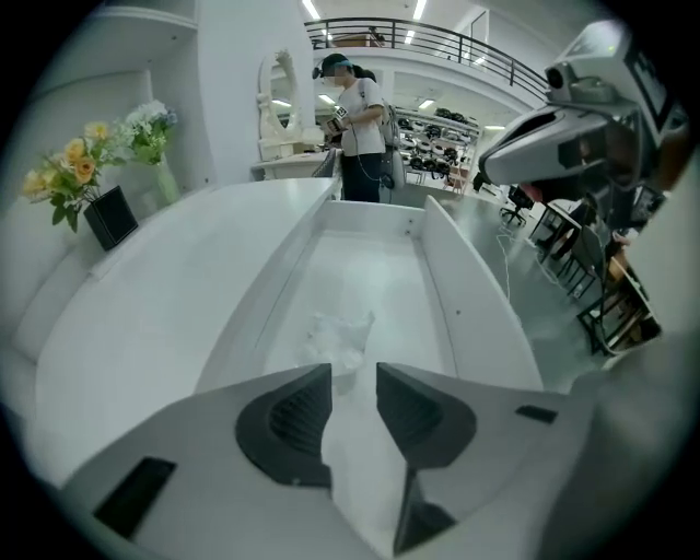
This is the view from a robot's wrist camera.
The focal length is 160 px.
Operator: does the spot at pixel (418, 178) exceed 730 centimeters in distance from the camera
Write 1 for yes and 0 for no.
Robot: 0
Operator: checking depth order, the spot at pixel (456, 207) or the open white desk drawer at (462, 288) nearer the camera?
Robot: open white desk drawer at (462, 288)
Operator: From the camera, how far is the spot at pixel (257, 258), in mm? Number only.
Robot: 142
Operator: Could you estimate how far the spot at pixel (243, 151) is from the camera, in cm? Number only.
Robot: 67
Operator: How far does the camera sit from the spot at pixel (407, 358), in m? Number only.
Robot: 0.21
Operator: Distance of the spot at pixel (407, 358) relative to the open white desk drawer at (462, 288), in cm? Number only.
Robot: 13
